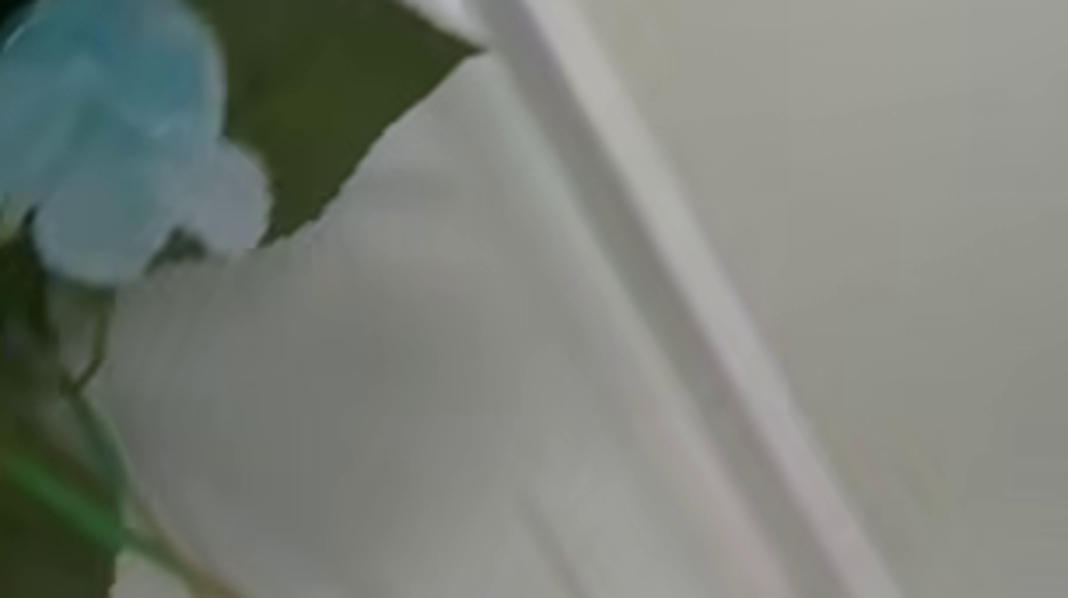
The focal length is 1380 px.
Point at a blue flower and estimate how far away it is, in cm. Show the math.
Location: (106, 117)
Endpoints: (21, 14), (119, 280)
Size in pixels = √((119 - 21)² + (280 - 14)²) = 283 px
Real size ≈ 5.0 cm
Distance from the camera = focal length × real size / size in pixels = 1380 × 5.0 / 283 = 24.4 cm
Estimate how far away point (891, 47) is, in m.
0.408
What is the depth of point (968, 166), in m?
0.407
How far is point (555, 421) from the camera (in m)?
0.369
